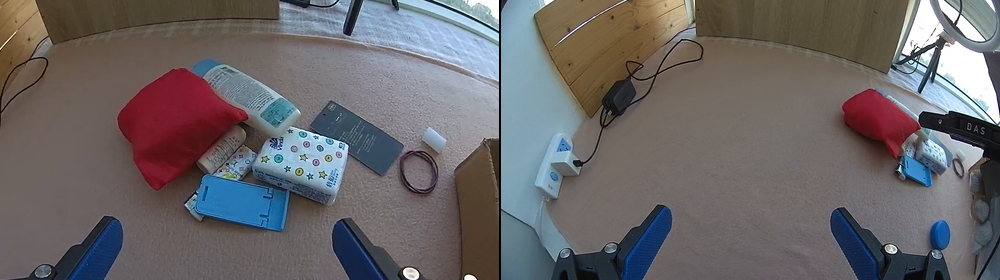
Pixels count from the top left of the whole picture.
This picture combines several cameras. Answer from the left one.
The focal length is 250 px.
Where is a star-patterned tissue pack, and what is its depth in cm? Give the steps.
Location: (303, 164)
Edges: (262, 145), (343, 177)
Size in the image = √((343 − 262)² + (177 − 145)²) = 87 px
Physical size ≈ 7.3 cm
Depth = focal length × physical size ÷ size in the image = 250 × 7.3 ÷ 87 = 21.0 cm
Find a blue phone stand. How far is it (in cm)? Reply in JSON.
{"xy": [243, 202], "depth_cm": 20.9}
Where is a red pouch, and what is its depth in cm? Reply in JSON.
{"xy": [175, 125], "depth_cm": 21.3}
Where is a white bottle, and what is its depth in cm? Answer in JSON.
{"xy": [250, 98], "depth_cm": 22.8}
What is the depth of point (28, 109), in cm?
36.0
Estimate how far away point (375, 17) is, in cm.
34.8
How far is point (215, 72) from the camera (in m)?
0.264
